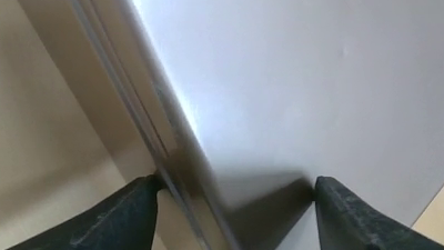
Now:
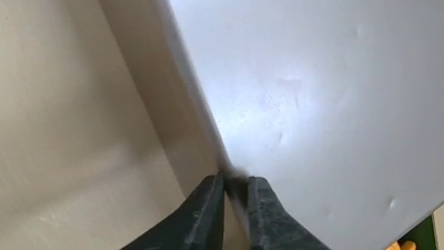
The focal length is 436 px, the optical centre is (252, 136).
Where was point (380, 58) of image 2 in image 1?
[386, 127]
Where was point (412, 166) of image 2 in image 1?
[408, 213]
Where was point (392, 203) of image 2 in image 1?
hidden
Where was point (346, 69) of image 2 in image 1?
[361, 143]
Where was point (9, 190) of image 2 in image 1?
out of view
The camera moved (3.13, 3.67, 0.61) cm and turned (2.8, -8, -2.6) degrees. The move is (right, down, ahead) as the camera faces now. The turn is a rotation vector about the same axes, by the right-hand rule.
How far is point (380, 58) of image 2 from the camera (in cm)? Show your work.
In image 1: (386, 127)
Lens distortion: small
Without the rotation = (386, 127) rotated by (-2.8, 8, 2.6) degrees = (456, 156)
Disparity in y = 156 - 58 = 98 px
Pixels from centre = 156 - 136 = 20 px
Depth = (focal length × move down - pixels from centre × move ahead) / disparity = (436 × 3.67 - 20 × 0.61) / 98 = (1600.12 - 12.2) / 98 = 1587.92 / 98 = 16.2 cm
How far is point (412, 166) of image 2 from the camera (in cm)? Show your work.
In image 1: (408, 213)
Lens distortion: small
Without the rotation = (408, 213) rotated by (-2.8, 8, 2.6) degrees = (478, 250)
Disparity in y = 250 - 166 = 84 px
Pixels from centre = 250 - 136 = 114 px
Depth = (focal length × move down - pixels from centre × move ahead) / disparity = (436 × 3.67 - 114 × 0.61) / 84 = (1600.12 - 69.54) / 84 = 1530.58 / 84 = 18.2 cm
